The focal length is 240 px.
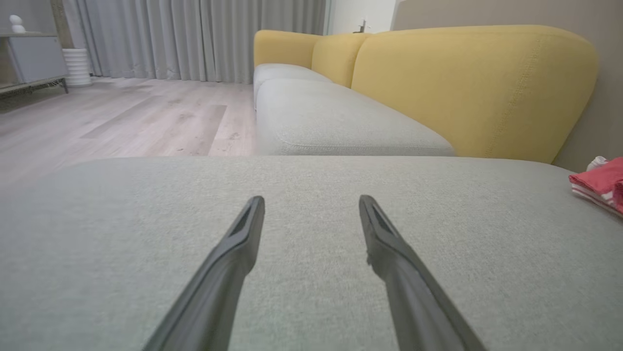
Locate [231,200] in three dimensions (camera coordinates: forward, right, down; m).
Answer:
(0.267, -0.090, 0.016)

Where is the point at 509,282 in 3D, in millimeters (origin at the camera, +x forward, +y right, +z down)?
(201, 174, 84)

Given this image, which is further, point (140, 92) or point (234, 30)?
point (234, 30)

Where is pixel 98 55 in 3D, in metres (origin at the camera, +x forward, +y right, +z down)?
(2.737, -2.577, -1.576)

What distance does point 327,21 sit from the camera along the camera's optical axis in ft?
9.713

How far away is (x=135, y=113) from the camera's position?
1707mm

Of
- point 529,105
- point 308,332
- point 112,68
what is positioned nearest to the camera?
point 308,332

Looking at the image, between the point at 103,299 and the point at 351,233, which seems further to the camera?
the point at 351,233

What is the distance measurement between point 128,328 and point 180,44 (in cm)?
363.6

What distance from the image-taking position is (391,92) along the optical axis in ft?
3.585

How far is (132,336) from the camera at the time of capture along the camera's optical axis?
14.1 cm

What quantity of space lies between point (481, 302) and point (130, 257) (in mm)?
285

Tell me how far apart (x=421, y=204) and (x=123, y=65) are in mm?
3872

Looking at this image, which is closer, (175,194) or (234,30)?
(175,194)

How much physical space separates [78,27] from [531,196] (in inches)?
164.49

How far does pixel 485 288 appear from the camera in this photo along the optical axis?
19.4 centimetres

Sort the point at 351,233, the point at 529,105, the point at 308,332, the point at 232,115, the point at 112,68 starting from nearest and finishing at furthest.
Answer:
the point at 308,332, the point at 351,233, the point at 529,105, the point at 232,115, the point at 112,68

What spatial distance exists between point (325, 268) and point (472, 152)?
0.700 m

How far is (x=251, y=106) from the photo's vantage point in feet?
7.290

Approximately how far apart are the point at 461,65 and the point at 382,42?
0.600 meters

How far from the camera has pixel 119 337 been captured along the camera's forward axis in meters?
0.140

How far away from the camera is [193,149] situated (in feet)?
4.136

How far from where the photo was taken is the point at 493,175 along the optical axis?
398 millimetres
